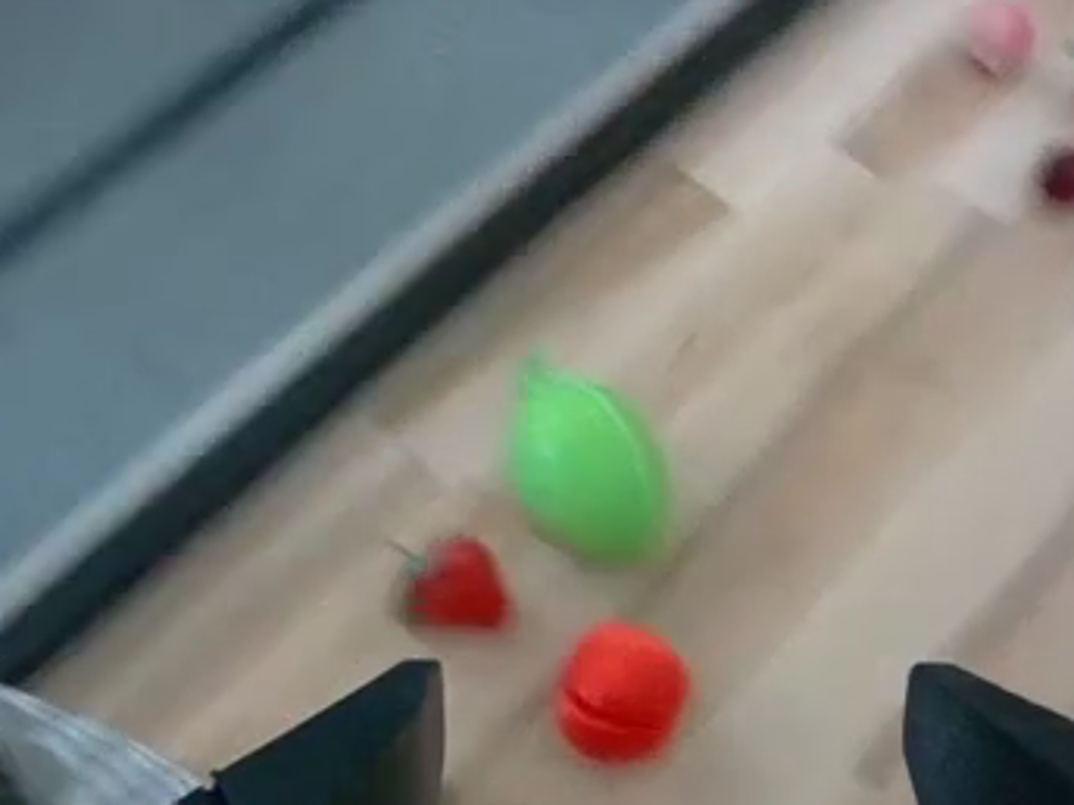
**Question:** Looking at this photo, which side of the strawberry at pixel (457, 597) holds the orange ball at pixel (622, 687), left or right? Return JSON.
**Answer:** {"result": "right"}

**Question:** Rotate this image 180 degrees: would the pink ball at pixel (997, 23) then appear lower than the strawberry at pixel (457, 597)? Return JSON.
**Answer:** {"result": "yes"}

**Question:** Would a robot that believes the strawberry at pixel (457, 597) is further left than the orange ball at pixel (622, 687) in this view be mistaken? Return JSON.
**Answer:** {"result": "no"}

